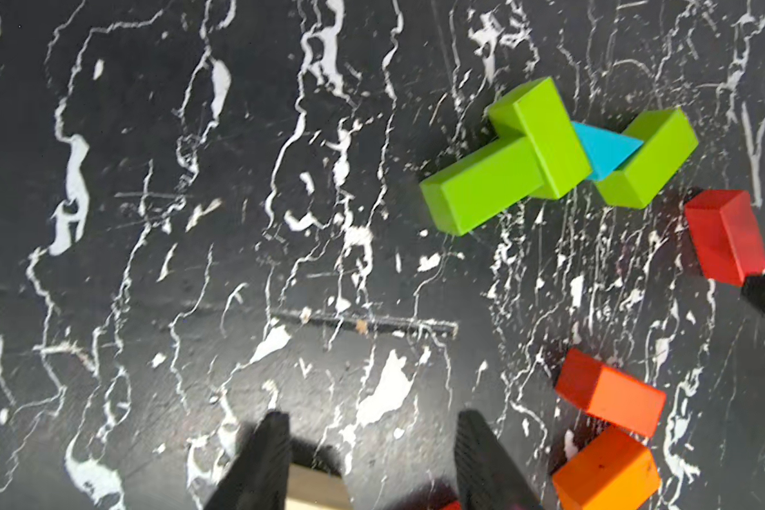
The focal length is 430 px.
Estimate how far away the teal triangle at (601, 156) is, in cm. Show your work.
True span ~ 2.9 cm
Endpoints: (595, 180), (608, 130)
Span in pixels = sqrt((608 - 595)**2 + (180 - 130)**2) = 52 px
Distance = focal length * true span / span in pixels = 430 * 2.9 / 52 = 24.0 cm
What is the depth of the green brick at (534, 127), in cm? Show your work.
True span ~ 6.3 cm
Endpoints: (516, 88), (565, 193)
Span in pixels = sqrt((565 - 516)**2 + (193 - 88)**2) = 116 px
Distance = focal length * true span / span in pixels = 430 * 6.3 / 116 = 23.4 cm
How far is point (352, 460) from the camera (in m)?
0.246
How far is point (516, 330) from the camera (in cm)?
27.6
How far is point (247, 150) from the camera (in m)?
0.223
